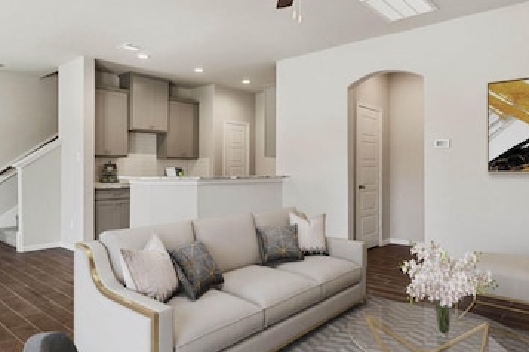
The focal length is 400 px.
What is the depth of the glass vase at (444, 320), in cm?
195.5
